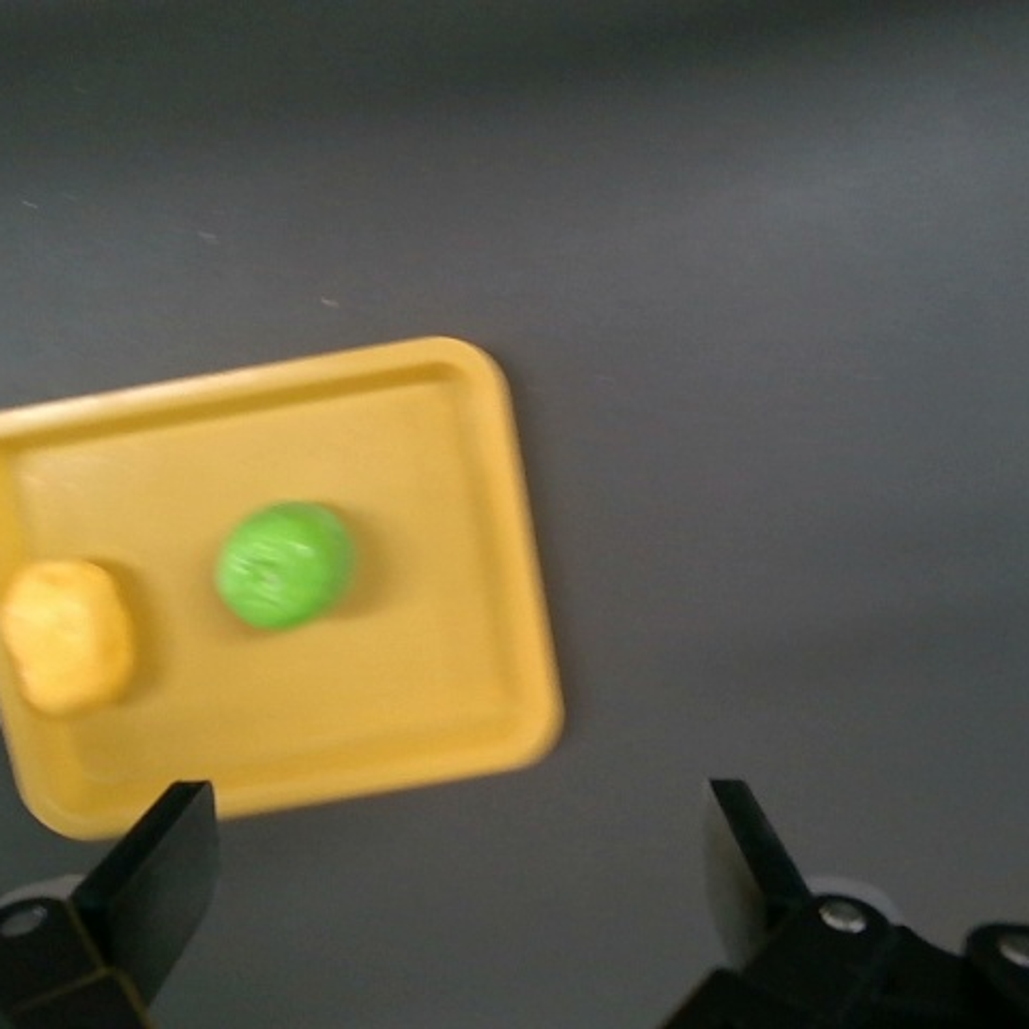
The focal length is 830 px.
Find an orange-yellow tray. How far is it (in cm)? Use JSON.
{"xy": [414, 684], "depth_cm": 52.9}
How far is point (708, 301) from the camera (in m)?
0.507
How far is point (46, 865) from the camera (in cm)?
53.8
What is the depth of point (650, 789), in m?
0.548
